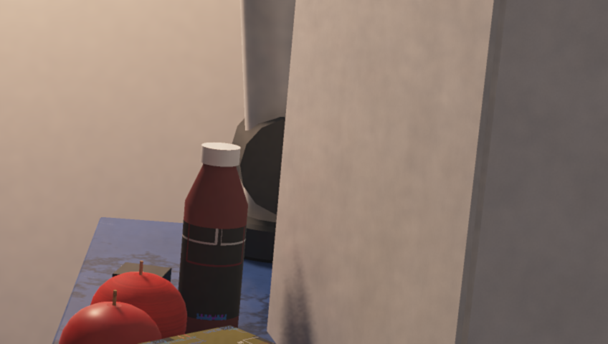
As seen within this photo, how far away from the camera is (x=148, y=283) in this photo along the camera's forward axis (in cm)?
102.7

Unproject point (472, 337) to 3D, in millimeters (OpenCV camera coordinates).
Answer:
(88, 87, 756)

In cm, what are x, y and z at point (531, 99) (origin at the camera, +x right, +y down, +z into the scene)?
(11.6, -3.7, 73.6)

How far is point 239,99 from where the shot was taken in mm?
3294

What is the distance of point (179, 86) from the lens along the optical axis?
129.17 inches

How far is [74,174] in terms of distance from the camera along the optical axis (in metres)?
3.308

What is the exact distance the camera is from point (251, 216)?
54.62 inches

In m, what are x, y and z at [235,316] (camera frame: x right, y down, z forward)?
(-0.053, 0.113, 1.131)

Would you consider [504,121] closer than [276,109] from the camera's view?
Yes

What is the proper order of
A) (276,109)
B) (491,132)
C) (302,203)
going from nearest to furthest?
(491,132) < (302,203) < (276,109)

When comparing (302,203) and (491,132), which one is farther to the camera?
(302,203)

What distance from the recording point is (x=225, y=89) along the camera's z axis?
328.8 centimetres

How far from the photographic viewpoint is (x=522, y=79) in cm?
73.2

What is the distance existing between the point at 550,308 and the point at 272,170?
61.3 cm

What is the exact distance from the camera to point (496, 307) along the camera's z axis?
0.756 m

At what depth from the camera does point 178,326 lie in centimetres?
102.9

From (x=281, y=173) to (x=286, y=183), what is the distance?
0.059 feet

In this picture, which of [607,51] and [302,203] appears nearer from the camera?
[607,51]

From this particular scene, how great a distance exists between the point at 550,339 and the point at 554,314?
14 mm

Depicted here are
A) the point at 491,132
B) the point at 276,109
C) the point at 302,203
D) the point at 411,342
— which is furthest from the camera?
the point at 276,109

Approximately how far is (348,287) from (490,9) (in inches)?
10.78

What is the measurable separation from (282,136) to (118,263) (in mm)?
190

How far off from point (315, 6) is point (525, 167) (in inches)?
13.52
